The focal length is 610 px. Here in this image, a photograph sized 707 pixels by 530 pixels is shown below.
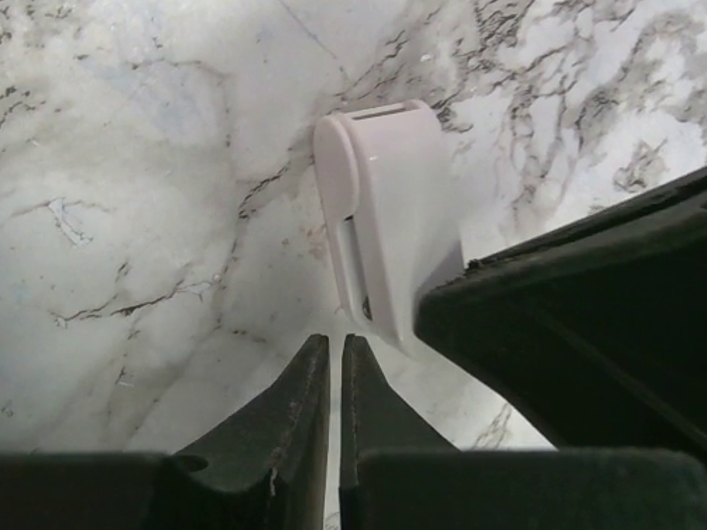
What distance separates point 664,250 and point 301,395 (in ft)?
0.213

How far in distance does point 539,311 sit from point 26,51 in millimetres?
120

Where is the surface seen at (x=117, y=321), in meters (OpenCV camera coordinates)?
(-0.057, 0.014, 0.147)

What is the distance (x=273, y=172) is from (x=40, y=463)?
5.23 inches

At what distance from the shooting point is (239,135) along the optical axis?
0.156m

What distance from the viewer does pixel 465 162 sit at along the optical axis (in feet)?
0.641

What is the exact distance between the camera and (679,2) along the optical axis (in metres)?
0.239

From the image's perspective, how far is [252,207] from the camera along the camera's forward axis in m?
0.161

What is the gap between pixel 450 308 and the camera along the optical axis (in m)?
0.140

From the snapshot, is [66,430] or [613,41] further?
[613,41]

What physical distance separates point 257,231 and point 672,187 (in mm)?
99

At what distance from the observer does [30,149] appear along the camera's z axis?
0.436ft

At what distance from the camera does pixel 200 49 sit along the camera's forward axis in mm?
148

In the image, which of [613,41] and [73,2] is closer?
[73,2]

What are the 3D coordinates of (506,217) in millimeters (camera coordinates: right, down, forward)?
(53, -16, 208)

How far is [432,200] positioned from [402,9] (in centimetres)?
6.5

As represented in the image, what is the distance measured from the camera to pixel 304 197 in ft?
0.551

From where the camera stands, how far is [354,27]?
16.8 centimetres

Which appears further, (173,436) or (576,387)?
(173,436)

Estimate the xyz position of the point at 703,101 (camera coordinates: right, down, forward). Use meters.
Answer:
(0.151, -0.070, 0.258)

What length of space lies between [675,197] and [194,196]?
0.108 meters

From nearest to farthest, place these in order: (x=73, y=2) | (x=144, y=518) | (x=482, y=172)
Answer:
(x=144, y=518), (x=73, y=2), (x=482, y=172)

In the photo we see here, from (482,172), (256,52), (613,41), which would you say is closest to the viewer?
(256,52)
